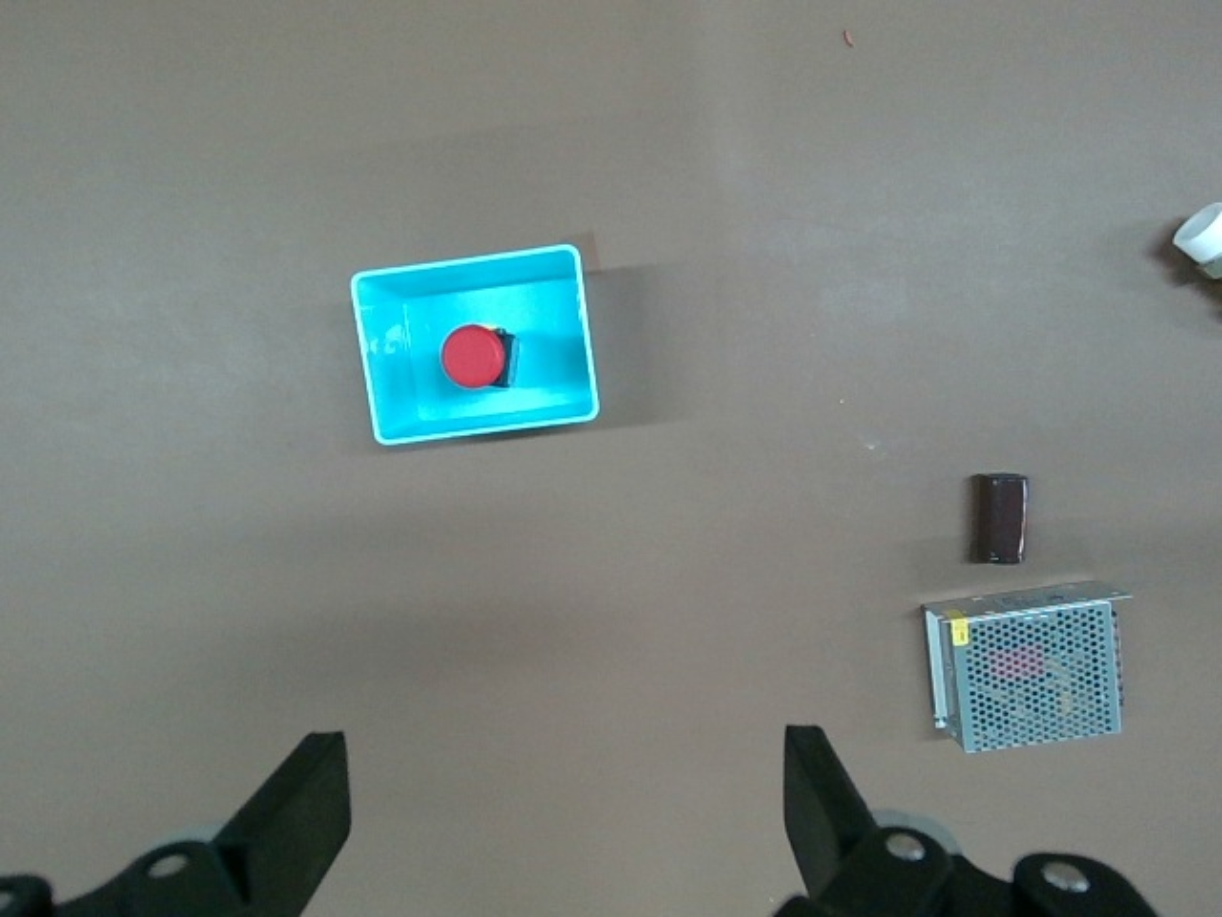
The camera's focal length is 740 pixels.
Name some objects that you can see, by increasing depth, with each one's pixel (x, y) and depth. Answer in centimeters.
- red round cap: [474, 356]; 45.1 cm
- metal power supply: [1041, 665]; 50.8 cm
- blue plastic bin: [403, 316]; 52.2 cm

